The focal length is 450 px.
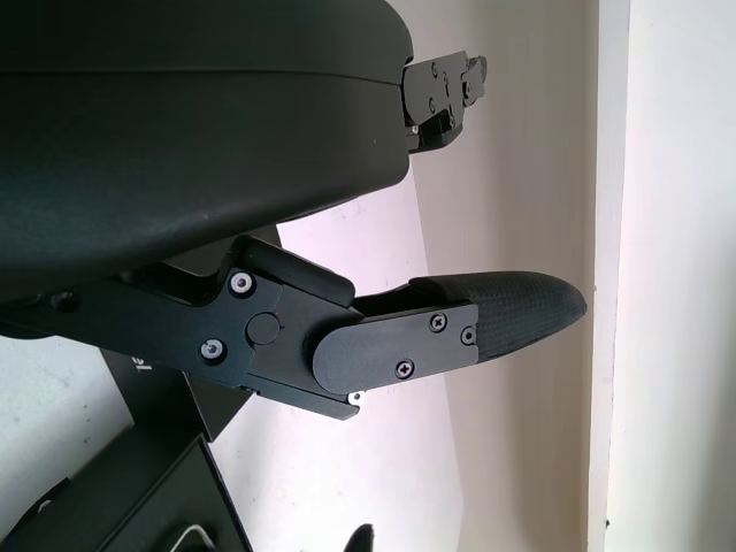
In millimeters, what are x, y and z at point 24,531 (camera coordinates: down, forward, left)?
(79, 136, 103)

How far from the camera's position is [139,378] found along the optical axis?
17.2cm

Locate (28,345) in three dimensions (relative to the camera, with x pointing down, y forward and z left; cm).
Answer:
(2.4, 14.3, 10.9)

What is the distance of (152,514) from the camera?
14.6 cm

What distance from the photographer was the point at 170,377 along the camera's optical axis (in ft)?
0.560

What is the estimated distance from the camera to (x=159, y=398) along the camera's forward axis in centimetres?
17.5

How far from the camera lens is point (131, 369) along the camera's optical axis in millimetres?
171

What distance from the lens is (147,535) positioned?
0.144 metres

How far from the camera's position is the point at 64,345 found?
0.508ft

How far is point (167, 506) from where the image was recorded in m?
0.153

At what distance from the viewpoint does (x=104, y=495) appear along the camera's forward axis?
147mm
